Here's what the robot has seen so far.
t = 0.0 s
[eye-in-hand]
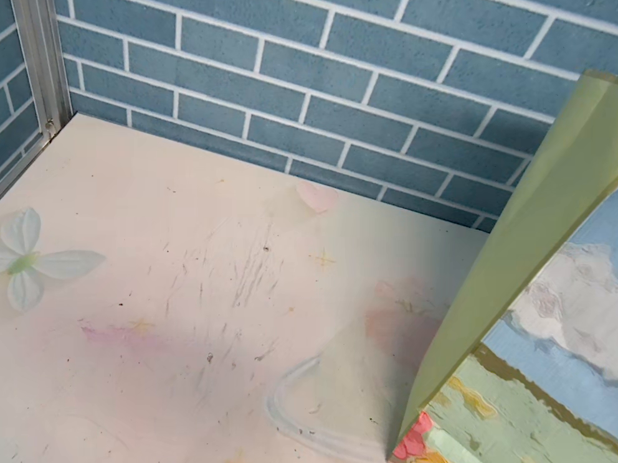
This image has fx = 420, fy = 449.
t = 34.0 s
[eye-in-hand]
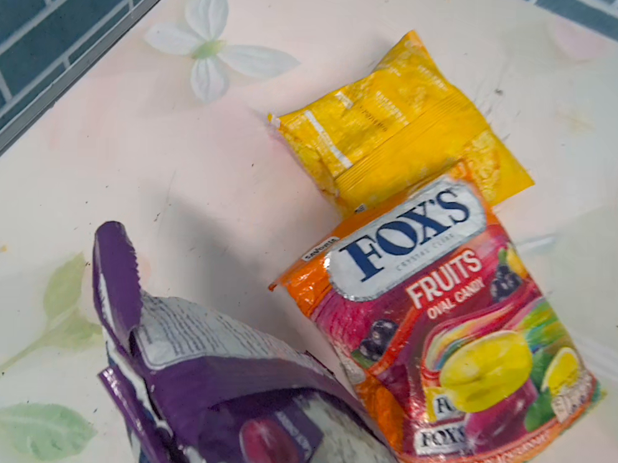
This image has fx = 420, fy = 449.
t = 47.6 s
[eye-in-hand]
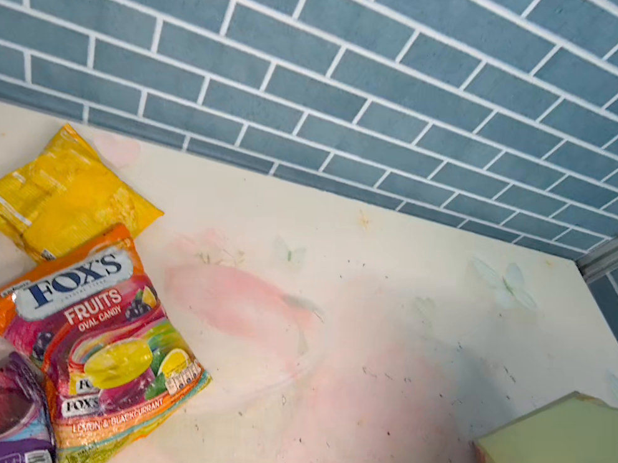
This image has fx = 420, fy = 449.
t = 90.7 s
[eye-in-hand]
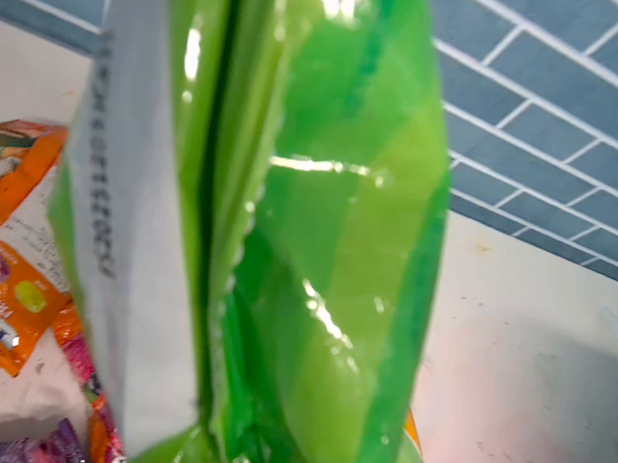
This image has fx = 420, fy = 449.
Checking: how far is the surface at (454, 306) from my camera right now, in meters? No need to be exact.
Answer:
0.44
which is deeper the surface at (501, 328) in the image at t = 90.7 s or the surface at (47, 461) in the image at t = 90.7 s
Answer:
surface at (501, 328) in the image at t = 90.7 s
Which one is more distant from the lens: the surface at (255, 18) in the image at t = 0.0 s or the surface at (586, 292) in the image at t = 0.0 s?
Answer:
surface at (255, 18) in the image at t = 0.0 s
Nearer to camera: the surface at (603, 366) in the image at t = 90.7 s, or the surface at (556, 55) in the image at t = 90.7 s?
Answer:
surface at (556, 55) in the image at t = 90.7 s
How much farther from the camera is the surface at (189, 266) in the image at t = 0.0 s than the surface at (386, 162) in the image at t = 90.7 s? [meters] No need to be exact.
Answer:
0.34
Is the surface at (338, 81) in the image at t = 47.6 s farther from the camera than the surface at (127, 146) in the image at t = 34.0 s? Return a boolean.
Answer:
True
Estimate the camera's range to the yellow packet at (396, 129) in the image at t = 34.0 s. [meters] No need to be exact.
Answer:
0.27
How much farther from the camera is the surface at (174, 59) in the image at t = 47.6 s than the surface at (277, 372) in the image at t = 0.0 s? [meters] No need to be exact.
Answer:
0.09
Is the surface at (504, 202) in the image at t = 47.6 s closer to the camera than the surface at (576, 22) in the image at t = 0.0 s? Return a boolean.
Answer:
False
